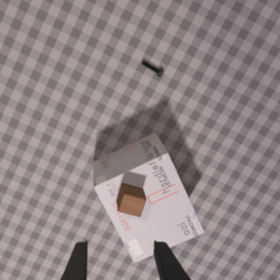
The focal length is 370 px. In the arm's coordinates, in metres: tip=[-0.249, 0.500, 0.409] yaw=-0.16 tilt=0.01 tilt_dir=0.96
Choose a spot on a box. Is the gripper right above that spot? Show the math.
Box: at (160, 189)
Going straight down, the gripper lands at: (99, 80)
Gap right in the picture ≈ 0.068 m
Gap up in the picture ≈ -0.116 m
Picture right, in the arm's axes = (cos(yaw), sin(yaw)) = (cos(-0.16), sin(-0.16)) = (0.987, -0.159)
Picture up, in the arm's axes = (-sin(yaw), cos(yaw)) = (0.159, 0.987)
Move = gap right × picture right + gap up × picture up = 0.068 × (0.987, -0.159) + (-0.116) × (0.159, 0.987) = (0.049, -0.125) m
New position = tip + move = (-0.249, 0.500) + (0.049, -0.125) = (-0.200, 0.375) m
Length of the move = √(0.049² + (-0.125)²) = 0.134 m
Lined up (within 0.02 m)? 0.134 ≥ 0.02, so no
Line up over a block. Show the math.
Block: at (130, 200)
Going straight down, the gripper lands at: (99, 80)
Gap right in the picture ≈ 0.031 m
Gap up in the picture ≈ -0.113 m
Picture right, in the arm's axes = (cos(yaw), sin(yaw)) = (cos(-0.16), sin(-0.16)) = (0.987, -0.159)
Picture up, in the arm's axes = (-sin(yaw), cos(yaw)) = (0.159, 0.987)
Move = gap right × picture right + gap up × picture up = 0.031 × (0.987, -0.159) + (-0.113) × (0.159, 0.987) = (0.013, -0.116) m
New position = tip + move = (-0.249, 0.500) + (0.013, -0.116) = (-0.236, 0.384) m
Length of the move = √(0.013² + (-0.116)²) = 0.117 m
Lined up before the move (within 0.02 m)? 0.117 ≥ 0.02, so no
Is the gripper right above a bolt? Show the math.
Bolt: at (153, 68)
Going straight down, the gripper lands at: (99, 80)
Gap right in the picture ≈ 0.068 m
Gap up in the picture ≈ 0.016 m
Picture right, in the arm's axes = (cos(yaw), sin(yaw)) = (cos(-0.16), sin(-0.16)) = (0.987, -0.159)
Picture up, in the arm's axes = (-sin(yaw), cos(yaw)) = (0.159, 0.987)
Move = gap right × picture right + gap up × picture up = 0.068 × (0.987, -0.159) + 0.016 × (0.159, 0.987) = (0.070, 0.005) m
New position = tip + move = (-0.249, 0.500) + (0.070, 0.005) = (-0.179, 0.505) m
Length of the move = √(0.070² + 0.005²) = 0.070 m
Lined up (within 0.02 m)? 0.070 ≥ 0.02, so no
